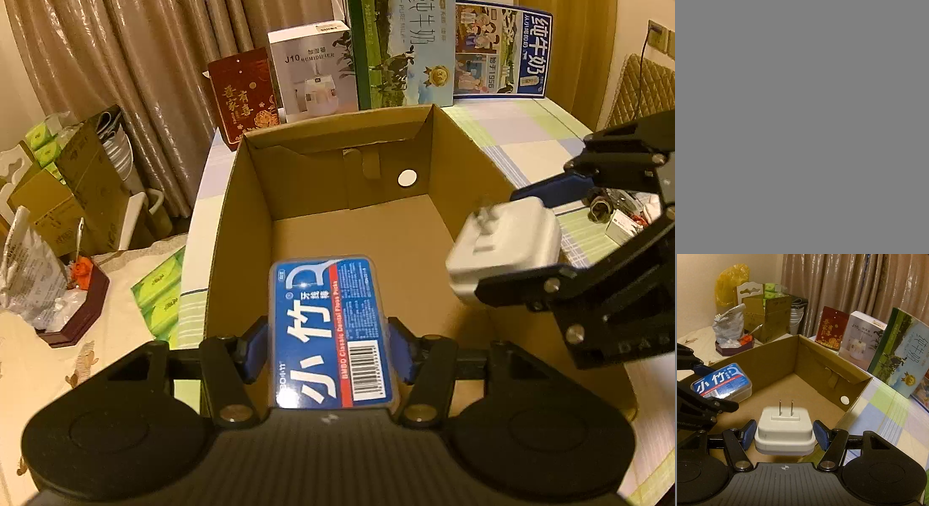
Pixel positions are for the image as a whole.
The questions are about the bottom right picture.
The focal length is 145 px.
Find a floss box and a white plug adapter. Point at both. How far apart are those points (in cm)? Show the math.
Floss box: pixel (721, 384), depth ~ 18.9 cm
White plug adapter: pixel (784, 428), depth ~ 11.7 cm
Difference in the image plane ~ 9.7 cm
Depth difference = 18.9 - 11.7 = 7.2 cm
Distance = sqrt(difference in the image plane**2 + depth difference**2) = sqrt(9.7**2 + 7.2**2) = 12.1 cm
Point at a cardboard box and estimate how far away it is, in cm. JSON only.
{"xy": [805, 389], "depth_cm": 39.4}
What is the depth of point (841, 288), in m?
1.133
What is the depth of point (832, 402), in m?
0.367
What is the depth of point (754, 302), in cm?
97.1
